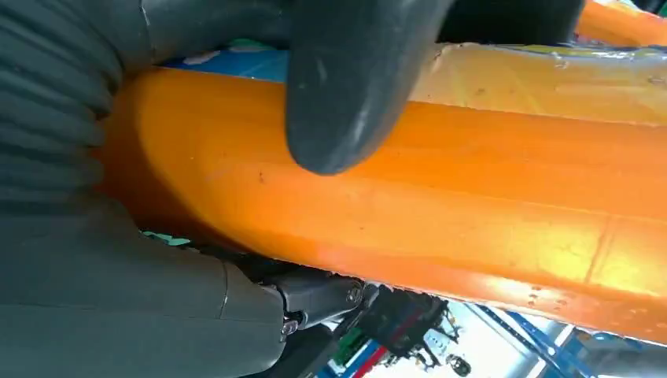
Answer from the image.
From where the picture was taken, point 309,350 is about 77 centimeters away.
